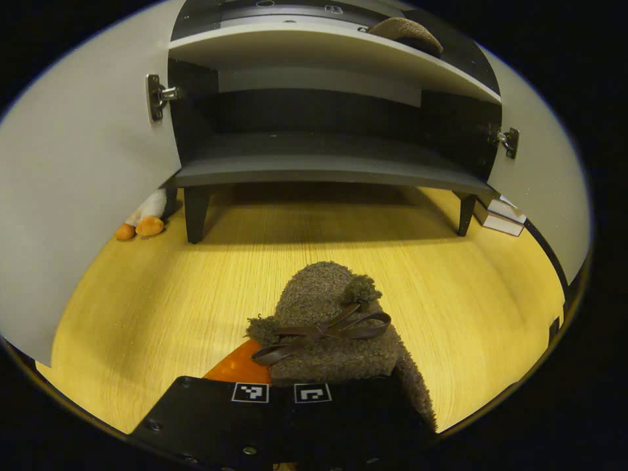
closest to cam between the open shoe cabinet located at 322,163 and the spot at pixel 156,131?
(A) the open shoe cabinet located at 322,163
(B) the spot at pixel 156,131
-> (B) the spot at pixel 156,131
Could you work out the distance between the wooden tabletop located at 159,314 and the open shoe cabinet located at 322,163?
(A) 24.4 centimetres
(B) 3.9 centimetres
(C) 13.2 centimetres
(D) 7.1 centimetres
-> (A) 24.4 centimetres
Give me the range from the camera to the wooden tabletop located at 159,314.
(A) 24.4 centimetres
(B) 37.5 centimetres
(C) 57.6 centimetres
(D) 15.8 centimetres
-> (D) 15.8 centimetres
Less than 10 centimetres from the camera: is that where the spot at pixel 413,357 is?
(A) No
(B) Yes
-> (A) No
